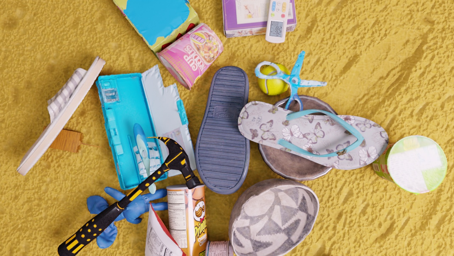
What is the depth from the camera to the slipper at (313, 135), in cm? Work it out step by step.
Opposite edges: (238, 125), (386, 148)
Actual size across the line of sight ≈ 26.1 cm
Size in pixels = √((386 − 238)² + (148 − 125)²) = 150 px
Focal length ≈ 330 px
Depth = focal length × actual size ÷ size in pixels = 330 × 26.1 ÷ 150 = 57.4 cm
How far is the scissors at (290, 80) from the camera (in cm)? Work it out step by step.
Opposite edges: (259, 63), (302, 110)
Actual size across the line of sight ≈ 11.7 cm
Size in pixels = √((302 − 259)² + (110 − 63)²) = 64 px
Depth = focal length × actual size ÷ size in pixels = 330 × 11.7 ÷ 64 = 60.3 cm
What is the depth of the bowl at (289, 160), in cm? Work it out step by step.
Opposite edges: (299, 95), (298, 181)
Actual size across the line of sight ≈ 16.7 cm
Size in pixels = √((299 − 298)² + (181 − 95)²) = 86 px
Depth = focal length × actual size ÷ size in pixels = 330 × 16.7 ÷ 86 = 64.1 cm
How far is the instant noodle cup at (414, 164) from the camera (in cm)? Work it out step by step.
Opposite edges: (372, 163), (447, 163)
Actual size across the line of sight ≈ 13.9 cm
Size in pixels = 447 − 372 = 75 px
Depth = focal length × actual size ÷ size in pixels = 330 × 13.9 ÷ 75 = 61.2 cm
